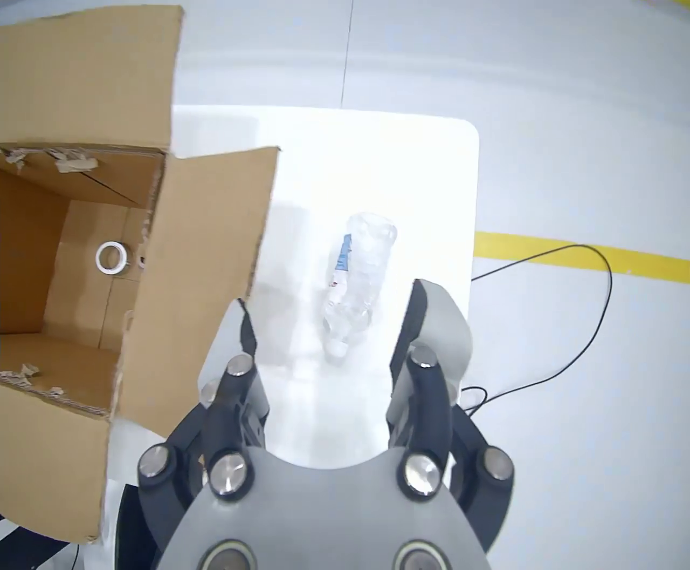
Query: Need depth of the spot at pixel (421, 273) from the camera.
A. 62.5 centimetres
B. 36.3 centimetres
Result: B
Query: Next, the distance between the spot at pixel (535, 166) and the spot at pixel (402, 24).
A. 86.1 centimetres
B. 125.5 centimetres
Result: A
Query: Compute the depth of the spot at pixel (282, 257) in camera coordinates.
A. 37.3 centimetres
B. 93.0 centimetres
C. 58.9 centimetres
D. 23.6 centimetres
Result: A
